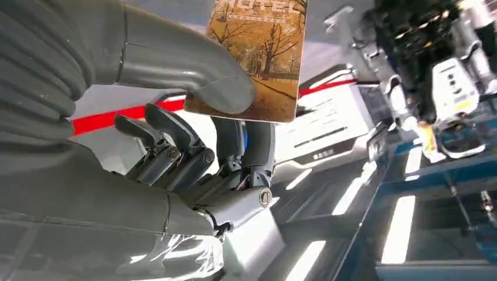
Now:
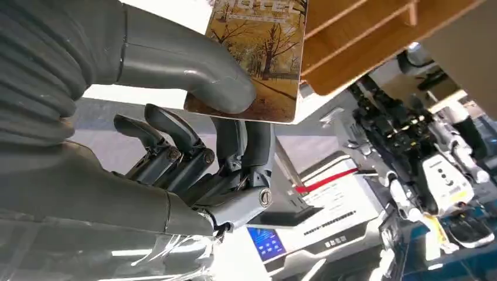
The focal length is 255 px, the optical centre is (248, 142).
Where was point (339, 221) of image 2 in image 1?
[329, 136]
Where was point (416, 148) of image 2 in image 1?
[430, 50]
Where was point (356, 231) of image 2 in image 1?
[344, 146]
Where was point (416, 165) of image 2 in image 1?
[425, 70]
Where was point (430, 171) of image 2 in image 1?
[439, 76]
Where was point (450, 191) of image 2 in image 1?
[455, 99]
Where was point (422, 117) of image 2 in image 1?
[446, 12]
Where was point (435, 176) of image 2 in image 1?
[443, 83]
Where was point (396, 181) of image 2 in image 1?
[398, 87]
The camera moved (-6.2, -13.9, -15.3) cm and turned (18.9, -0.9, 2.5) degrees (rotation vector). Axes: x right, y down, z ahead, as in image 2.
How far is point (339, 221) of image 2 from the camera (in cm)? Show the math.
Match in image 1: (329, 136)
Lens distortion: small
Corrected for the turn = (329, 136) rotated by (-18.9, 0.9, -2.5) degrees = (339, 219)
Parallax in y = 219 - 221 = -2 px, too small to triangulate
Depth by eye: about 749.9 cm
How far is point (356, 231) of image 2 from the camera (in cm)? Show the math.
Match in image 1: (344, 146)
Lens distortion: small
Corrected for the turn = (344, 146) rotated by (-18.9, 0.9, -2.5) degrees = (357, 229)
Parallax in y = 229 - 231 = -2 px, too small to triangulate
Depth by eye: about 726.5 cm
